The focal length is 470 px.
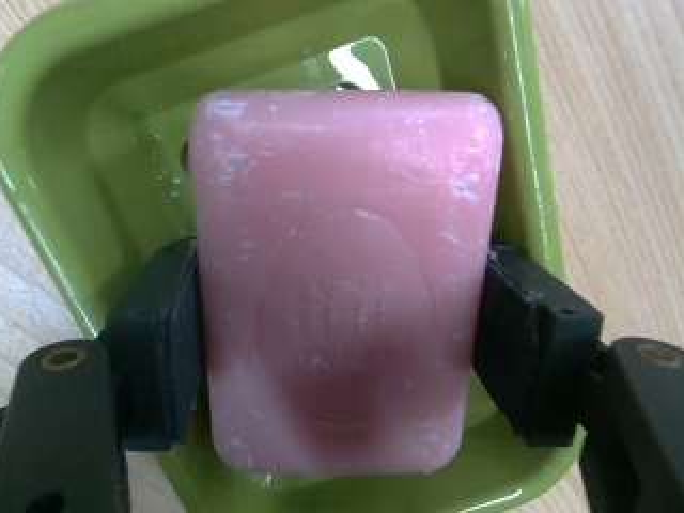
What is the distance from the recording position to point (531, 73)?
3.32 inches

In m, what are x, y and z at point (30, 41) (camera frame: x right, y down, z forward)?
(-0.045, -0.031, 0.063)

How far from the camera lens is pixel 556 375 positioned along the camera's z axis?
0.237 feet

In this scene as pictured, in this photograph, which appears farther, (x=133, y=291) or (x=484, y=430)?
(x=484, y=430)

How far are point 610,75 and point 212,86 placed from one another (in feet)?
0.331

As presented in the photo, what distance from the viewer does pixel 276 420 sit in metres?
0.083

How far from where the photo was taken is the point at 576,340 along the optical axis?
70 mm

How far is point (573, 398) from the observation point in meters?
0.074

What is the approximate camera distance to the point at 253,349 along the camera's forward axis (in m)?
0.078

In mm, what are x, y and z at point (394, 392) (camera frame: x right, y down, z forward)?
(9, 24, 83)

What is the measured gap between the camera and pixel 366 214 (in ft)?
0.237

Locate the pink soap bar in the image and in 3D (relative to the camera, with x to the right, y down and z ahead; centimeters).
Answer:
(347, 289), at (0.1, 0.5, 7.6)

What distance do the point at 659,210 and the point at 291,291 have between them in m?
0.119

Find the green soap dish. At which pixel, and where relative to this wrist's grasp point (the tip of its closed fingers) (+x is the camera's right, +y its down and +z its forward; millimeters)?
(56, 137), offset (-50, -27, -35)

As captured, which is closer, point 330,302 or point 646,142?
point 330,302

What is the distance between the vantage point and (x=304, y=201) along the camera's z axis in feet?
0.233

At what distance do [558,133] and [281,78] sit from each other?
75 mm

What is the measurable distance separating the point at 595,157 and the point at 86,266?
0.419 ft

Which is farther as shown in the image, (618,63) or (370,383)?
(618,63)
